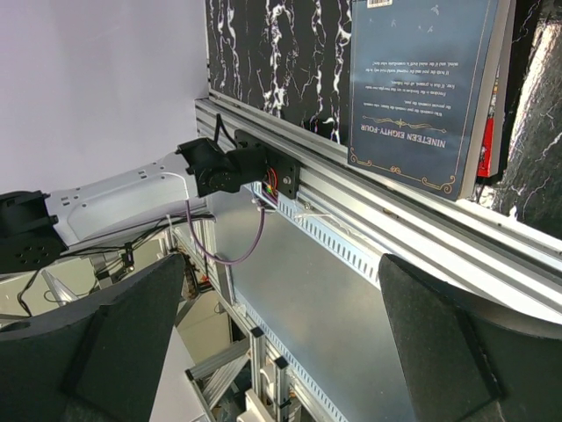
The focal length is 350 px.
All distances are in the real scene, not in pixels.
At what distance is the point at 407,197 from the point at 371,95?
0.405 ft

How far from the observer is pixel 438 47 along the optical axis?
28.1cm

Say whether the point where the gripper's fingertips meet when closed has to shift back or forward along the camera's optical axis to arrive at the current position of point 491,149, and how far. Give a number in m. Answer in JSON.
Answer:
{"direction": "forward", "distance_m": 0.140}

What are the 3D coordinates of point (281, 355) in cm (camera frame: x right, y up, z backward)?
(-0.7, -33.4, -81.4)

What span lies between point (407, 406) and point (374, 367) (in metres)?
0.07

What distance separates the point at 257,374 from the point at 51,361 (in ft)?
3.14

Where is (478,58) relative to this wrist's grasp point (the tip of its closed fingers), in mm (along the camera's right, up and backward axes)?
(149, 138, -109)

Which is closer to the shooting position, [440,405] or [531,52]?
[440,405]

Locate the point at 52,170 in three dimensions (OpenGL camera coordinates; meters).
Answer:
(-0.479, 0.090, -0.701)

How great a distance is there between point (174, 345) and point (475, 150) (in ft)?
8.67

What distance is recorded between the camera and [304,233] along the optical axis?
0.58 m

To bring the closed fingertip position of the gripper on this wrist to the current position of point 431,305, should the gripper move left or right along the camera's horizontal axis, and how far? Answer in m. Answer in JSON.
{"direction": "right", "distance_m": 0.043}

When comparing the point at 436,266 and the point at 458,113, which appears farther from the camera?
the point at 436,266

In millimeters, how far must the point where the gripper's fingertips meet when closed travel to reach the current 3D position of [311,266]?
455

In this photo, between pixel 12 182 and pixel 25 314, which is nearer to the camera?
pixel 12 182

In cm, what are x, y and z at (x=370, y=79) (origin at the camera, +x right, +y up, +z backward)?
(8.7, 13.7, -34.8)

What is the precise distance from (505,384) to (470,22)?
278 mm

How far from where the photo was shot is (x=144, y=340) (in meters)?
0.11

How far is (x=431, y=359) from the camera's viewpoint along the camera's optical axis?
9.6cm

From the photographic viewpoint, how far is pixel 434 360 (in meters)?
0.09

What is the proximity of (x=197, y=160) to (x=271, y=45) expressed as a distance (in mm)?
208

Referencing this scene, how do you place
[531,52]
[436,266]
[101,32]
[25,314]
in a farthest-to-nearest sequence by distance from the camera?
[25,314] > [101,32] > [436,266] > [531,52]

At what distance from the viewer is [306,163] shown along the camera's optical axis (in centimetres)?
53.0

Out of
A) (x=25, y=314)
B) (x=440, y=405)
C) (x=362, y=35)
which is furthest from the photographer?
(x=25, y=314)

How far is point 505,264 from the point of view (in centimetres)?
32.1

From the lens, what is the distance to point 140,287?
10.5cm

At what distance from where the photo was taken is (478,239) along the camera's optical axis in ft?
1.12
